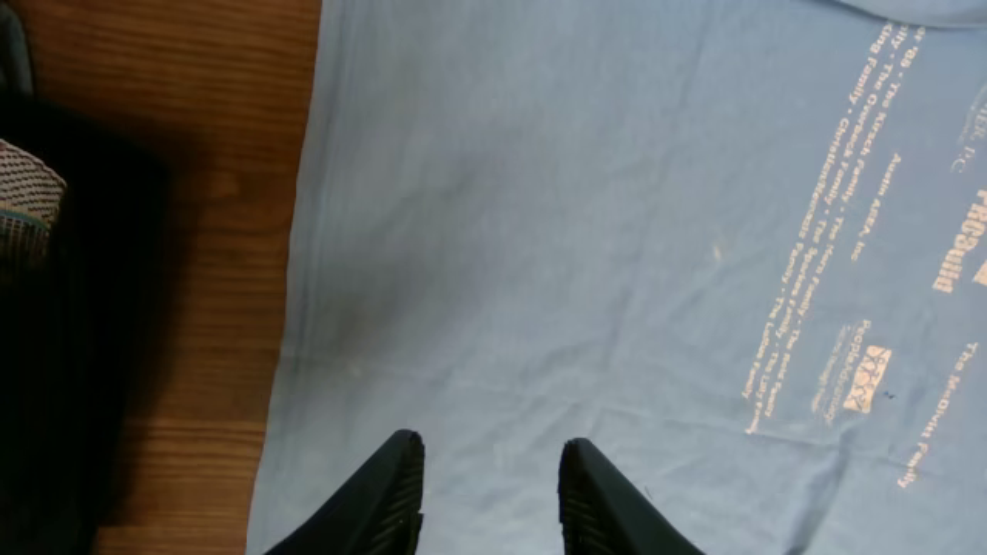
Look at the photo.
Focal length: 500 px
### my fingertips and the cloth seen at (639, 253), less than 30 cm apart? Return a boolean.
True

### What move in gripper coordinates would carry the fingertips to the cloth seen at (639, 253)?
7.2 cm to the right / 2.7 cm down / 16.0 cm forward

